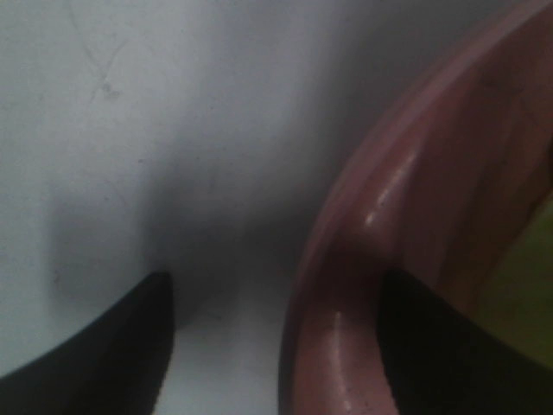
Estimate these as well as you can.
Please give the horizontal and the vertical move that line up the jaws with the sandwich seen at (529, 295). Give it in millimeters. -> 61 millimeters right / 10 millimeters up
